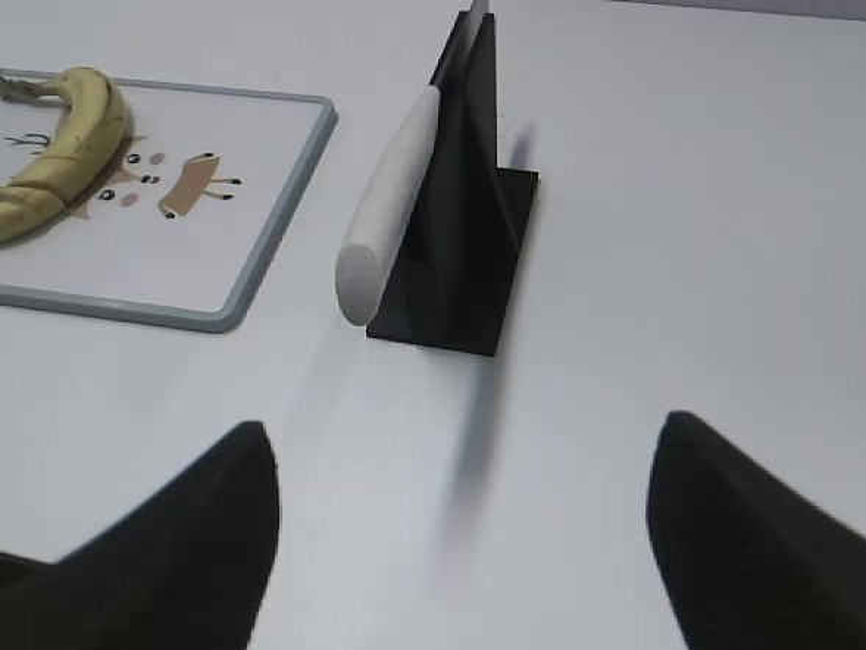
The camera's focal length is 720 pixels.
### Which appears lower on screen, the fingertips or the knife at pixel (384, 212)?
the fingertips

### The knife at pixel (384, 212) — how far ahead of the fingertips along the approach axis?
17.4 centimetres

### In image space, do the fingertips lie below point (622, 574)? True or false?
false

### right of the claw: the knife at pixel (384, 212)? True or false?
false

